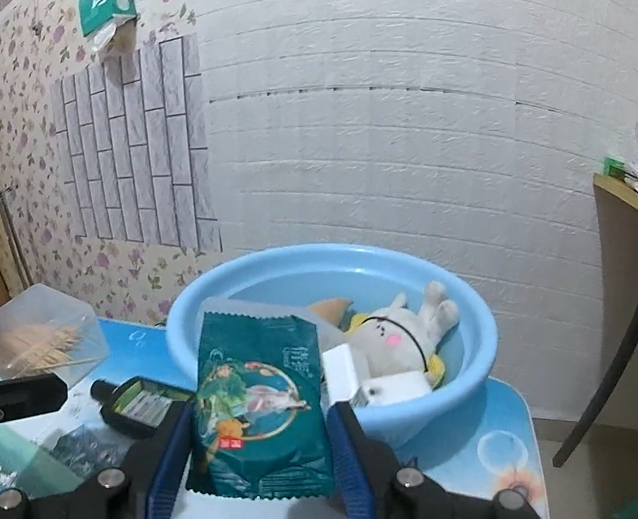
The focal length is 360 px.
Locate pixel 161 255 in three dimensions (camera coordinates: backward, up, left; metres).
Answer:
(-1.010, 0.021, 0.472)

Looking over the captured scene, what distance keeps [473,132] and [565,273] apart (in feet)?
1.197

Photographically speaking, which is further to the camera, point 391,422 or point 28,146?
point 28,146

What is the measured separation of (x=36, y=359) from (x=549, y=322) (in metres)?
0.920

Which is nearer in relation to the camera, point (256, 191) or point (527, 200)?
point (527, 200)

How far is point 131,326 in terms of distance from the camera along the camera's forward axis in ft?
1.356

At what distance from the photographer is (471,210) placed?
705 mm

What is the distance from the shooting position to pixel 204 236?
3.070 feet

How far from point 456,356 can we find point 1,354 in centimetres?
30.6

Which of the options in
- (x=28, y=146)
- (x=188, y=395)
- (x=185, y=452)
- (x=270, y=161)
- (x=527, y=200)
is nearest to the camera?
(x=185, y=452)

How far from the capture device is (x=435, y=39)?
589mm

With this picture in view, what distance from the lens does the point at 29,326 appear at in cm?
13.9

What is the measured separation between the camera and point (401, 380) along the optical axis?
201 millimetres

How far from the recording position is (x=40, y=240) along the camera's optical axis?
3.905 feet

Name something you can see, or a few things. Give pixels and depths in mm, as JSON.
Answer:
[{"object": "blue basin", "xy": [434, 407], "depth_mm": 169}, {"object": "white box", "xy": [393, 390], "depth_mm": 193}, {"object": "dark green snack packet", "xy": [259, 407], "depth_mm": 111}, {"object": "dark green bottle", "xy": [137, 404], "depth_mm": 252}, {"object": "plush rabbit", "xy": [399, 337], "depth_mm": 286}]

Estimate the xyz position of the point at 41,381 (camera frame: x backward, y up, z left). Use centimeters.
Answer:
(-11.2, -4.9, 11.7)

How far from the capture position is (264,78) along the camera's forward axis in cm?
72.2

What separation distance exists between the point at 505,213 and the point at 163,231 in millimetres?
893
